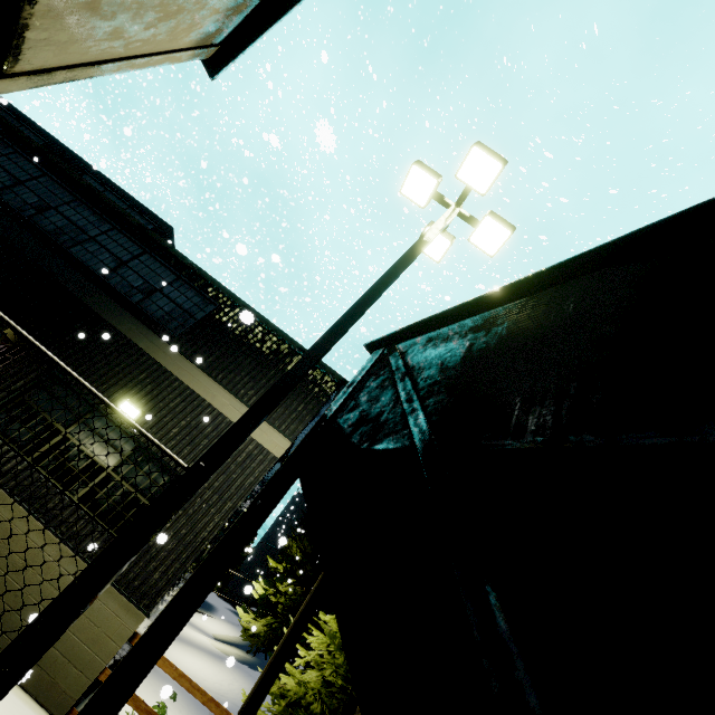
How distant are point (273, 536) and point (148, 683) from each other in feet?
98.4

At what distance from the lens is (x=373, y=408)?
2039 mm

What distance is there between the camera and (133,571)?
21.2 ft

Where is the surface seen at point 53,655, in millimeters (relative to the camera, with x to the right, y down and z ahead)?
(-4813, 4707, 5652)

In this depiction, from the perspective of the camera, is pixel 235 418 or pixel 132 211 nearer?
pixel 235 418

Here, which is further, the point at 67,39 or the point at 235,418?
the point at 235,418

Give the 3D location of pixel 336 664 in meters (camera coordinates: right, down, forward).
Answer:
(-0.44, 6.56, 7.65)

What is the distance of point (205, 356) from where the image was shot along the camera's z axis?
29.3 ft

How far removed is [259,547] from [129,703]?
35.0 metres

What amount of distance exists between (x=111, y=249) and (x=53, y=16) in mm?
10630

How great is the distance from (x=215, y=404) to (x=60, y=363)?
558 centimetres

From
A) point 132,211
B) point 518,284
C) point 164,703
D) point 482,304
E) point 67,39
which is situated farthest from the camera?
point 132,211

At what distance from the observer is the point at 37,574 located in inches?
239

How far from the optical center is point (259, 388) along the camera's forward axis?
8.97m

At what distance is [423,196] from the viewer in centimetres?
745

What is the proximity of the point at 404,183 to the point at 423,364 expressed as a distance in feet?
21.6

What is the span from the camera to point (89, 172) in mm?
14664

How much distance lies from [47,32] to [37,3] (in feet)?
0.61

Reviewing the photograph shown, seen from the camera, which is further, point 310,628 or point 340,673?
point 310,628

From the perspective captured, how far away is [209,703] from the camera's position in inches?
242

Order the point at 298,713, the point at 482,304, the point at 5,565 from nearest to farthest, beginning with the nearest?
1. the point at 482,304
2. the point at 5,565
3. the point at 298,713

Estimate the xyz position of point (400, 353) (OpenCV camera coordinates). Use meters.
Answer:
(0.30, -0.03, 2.49)

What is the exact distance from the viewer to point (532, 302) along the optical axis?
181cm
